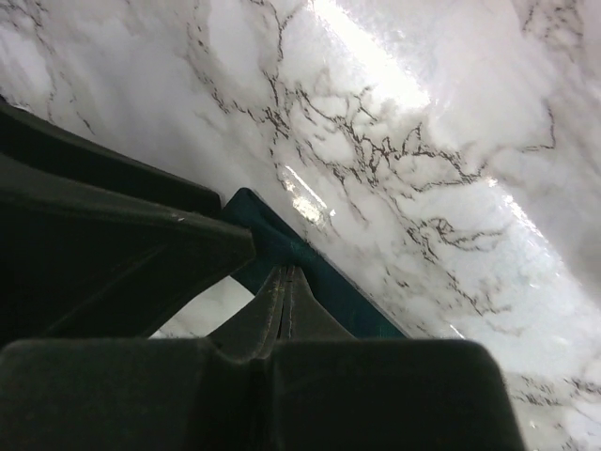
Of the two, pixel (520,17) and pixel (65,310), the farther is pixel (520,17).
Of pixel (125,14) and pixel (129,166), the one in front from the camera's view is pixel (129,166).
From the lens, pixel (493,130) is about 13.5 cm away.
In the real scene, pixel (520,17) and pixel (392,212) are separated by 8.1 cm, point to point.
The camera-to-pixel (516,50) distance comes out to 12.8 cm.
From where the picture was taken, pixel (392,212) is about 15.1 cm away.
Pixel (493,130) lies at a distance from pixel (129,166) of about 13.5 cm.
